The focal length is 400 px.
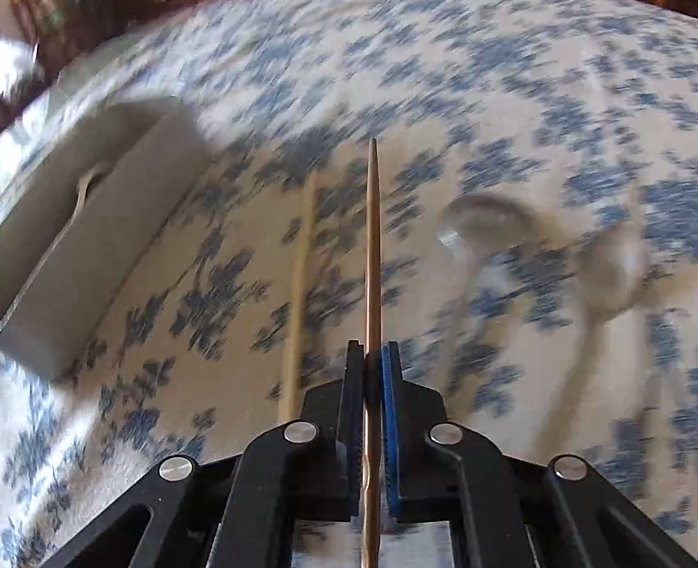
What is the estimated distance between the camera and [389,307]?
170mm

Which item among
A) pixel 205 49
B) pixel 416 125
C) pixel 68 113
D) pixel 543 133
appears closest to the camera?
pixel 543 133

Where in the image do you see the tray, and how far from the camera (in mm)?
[70,235], 174 mm

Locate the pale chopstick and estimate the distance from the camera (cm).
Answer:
(299, 286), 18.7 cm

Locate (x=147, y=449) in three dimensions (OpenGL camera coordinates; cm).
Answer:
(-9.2, -7.6, -15.4)

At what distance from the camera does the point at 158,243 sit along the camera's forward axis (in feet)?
0.754

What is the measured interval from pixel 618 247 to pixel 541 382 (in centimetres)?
6.7

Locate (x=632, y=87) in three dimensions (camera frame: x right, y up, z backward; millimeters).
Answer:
(223, 152, -227)

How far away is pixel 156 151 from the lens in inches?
8.51

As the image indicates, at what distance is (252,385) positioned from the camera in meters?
0.163

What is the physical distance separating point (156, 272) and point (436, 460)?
195 mm

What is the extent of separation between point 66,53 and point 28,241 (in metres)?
1.772

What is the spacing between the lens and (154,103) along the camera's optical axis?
0.851 feet

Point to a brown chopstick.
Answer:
(372, 241)

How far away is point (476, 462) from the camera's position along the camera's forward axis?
70mm

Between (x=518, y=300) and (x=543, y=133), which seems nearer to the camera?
(x=518, y=300)

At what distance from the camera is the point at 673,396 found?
11.5 cm

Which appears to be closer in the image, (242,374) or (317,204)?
(242,374)

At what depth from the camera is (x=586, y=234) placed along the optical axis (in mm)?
167

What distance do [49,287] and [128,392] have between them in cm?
6.9
